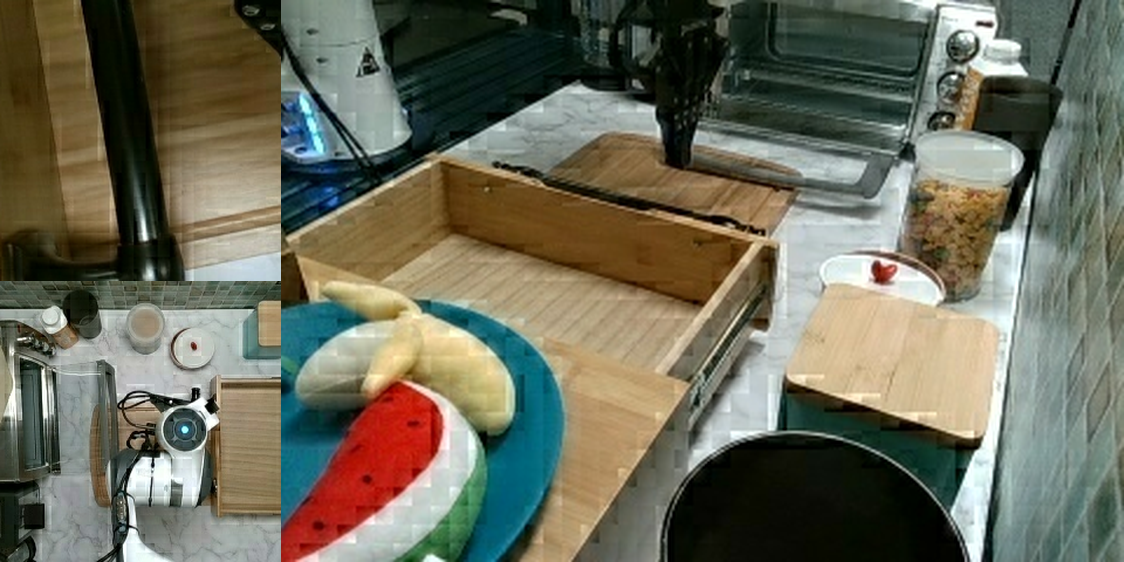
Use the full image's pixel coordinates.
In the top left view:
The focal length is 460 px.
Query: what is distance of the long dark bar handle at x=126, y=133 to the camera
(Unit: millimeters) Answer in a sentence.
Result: The estimated depth of the long dark bar handle at x=126, y=133 from the camera is 208 mm.
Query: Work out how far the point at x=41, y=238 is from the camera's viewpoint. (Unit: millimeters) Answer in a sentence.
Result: Looking through the camera, the point at x=41, y=238 is about 214 mm away.
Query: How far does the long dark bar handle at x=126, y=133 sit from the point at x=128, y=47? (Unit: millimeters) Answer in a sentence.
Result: A string stretched from the point at x=128, y=47 to the long dark bar handle at x=126, y=133 would measure 40 mm.
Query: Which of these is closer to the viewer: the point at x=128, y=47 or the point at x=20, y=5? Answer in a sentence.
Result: Looking at the point at x=128, y=47 and the point at x=20, y=5, the camera sits closer to the point at x=128, y=47.
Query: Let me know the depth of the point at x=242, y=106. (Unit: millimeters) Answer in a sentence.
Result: In this image, the depth of the point at x=242, y=106 is roughly 251 mm.
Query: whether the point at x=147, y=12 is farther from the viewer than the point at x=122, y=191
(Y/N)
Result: Y
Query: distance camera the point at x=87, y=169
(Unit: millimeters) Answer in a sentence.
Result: The point at x=87, y=169 is at a depth of 263 mm.
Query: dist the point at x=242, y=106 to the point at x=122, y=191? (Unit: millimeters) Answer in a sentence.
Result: Between the point at x=242, y=106 and the point at x=122, y=191, the distance is 89 mm.
